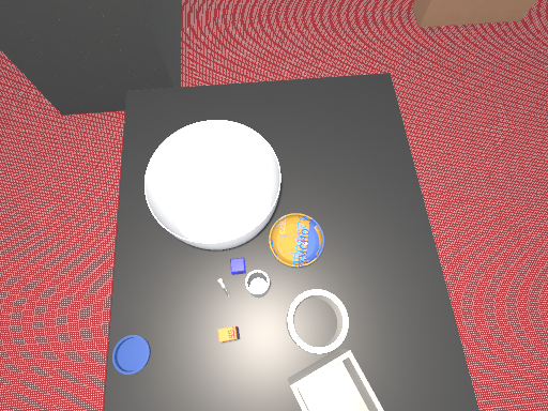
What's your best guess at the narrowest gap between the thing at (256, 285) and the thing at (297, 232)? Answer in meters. approximately 0.036 m
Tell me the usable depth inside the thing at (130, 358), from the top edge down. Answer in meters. approximately 0.008 m
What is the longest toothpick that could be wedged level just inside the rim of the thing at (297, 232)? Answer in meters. approximately 0.090 m
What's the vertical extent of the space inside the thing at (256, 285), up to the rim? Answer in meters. approximately 0.052 m
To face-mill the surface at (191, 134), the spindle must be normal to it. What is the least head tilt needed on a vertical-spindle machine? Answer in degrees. approximately 87°
